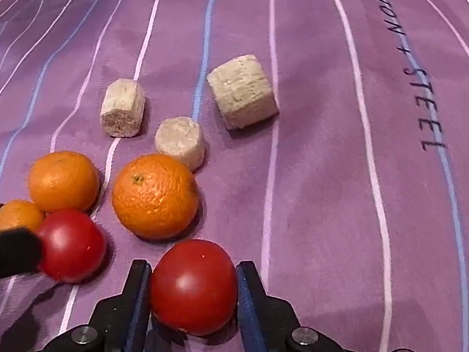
If the robot must leave behind whichever item appears nearer the top of the photo, which of the red tomato at pixel (193, 288) or the orange at pixel (156, 200) does it take?
[A] the orange
[B] the red tomato
B
In pixel coordinates where y counts downward from the top row, which of the red tomato at pixel (193, 288) or the orange at pixel (156, 200) has the larger y value?
[A] the orange
[B] the red tomato
B
